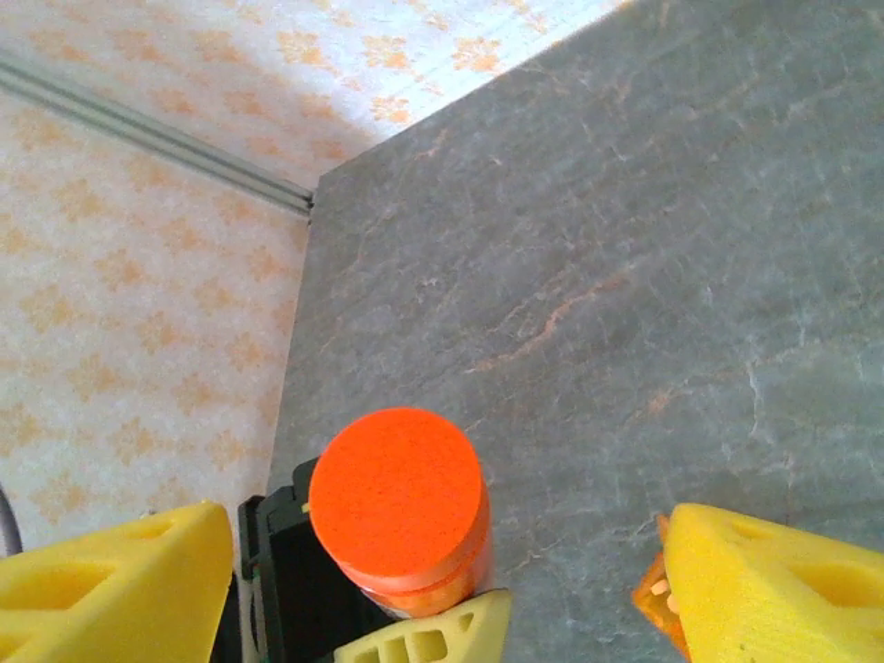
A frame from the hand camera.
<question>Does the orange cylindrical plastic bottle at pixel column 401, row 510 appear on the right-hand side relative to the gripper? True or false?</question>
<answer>False.</answer>
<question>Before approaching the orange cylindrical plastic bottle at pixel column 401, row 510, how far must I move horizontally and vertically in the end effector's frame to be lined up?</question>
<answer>Left by 0.5 in and down by 1.6 in.</answer>
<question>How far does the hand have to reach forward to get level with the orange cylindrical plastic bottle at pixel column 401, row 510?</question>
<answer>Roughly 1.8 in.</answer>
